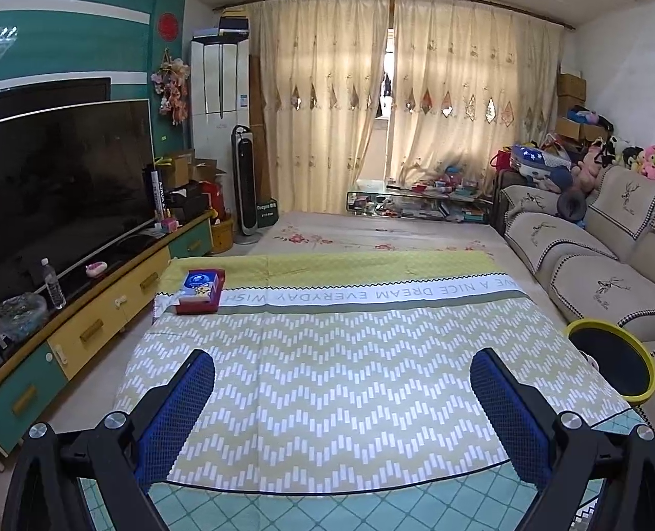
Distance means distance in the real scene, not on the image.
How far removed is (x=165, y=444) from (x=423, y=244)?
211.9 centimetres

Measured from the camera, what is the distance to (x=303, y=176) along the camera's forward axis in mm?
2932

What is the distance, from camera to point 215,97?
2.260 meters

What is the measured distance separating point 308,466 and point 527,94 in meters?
3.234

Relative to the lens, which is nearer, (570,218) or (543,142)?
(570,218)

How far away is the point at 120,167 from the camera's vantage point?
157.4 centimetres

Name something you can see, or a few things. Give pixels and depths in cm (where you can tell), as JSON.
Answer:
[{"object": "desk", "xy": [342, 381], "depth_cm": 34.0}, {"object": "large dark television", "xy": [49, 191]}, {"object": "red-and-blue box", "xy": [200, 291], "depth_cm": 45.7}]

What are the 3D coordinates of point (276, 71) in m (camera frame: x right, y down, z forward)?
(-0.493, -1.841, 2.564)

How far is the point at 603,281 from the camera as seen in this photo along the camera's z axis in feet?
3.218

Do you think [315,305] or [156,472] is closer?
[156,472]

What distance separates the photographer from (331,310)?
46.7 cm

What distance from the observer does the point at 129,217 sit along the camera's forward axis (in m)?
1.723

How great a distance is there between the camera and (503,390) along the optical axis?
0.080 metres

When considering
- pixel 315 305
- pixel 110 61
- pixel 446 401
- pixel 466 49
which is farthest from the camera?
pixel 466 49

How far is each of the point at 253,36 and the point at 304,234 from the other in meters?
2.076

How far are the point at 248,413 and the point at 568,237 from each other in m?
1.866

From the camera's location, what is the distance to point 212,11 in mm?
2190

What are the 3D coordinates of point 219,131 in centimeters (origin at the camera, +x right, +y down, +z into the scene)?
(-92.1, -113.0, 239.7)
